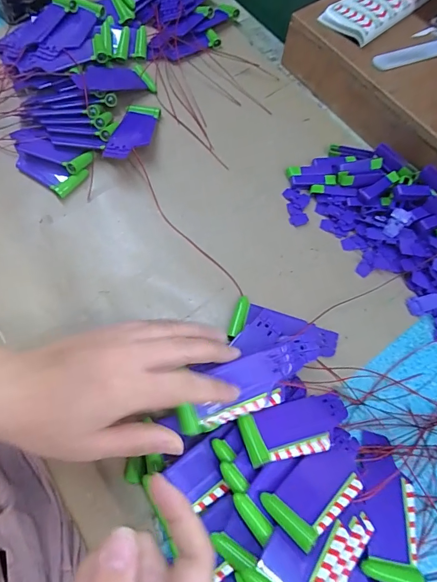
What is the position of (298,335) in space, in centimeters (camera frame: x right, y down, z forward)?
(6.6, 3.5, 31.1)

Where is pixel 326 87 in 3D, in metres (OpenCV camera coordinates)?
(0.117, -0.220, 0.390)

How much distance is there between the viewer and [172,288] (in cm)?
33.6

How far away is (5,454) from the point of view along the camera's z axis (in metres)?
0.37

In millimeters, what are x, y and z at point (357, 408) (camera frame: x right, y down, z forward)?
(110, 92, 307)

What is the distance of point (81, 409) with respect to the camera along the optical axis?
222 millimetres

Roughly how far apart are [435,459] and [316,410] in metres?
0.10

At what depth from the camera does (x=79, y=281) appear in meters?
0.33

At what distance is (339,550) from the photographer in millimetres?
238

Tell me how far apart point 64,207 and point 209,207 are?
0.460 ft

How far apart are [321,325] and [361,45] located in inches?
10.97

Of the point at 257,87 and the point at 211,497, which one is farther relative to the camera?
the point at 257,87

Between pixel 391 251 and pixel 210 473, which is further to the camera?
pixel 391 251

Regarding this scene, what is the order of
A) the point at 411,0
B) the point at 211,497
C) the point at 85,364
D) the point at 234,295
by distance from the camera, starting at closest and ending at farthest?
the point at 85,364 < the point at 211,497 < the point at 234,295 < the point at 411,0

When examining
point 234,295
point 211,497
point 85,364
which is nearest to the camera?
point 85,364

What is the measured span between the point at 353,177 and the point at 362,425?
8.62 inches

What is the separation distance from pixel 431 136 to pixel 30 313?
0.39 metres

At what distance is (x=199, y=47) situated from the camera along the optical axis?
41.6 cm

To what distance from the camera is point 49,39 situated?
1.212ft

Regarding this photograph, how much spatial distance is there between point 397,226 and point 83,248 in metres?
0.29

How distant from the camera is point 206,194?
1.207ft

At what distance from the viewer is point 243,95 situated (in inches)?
15.84
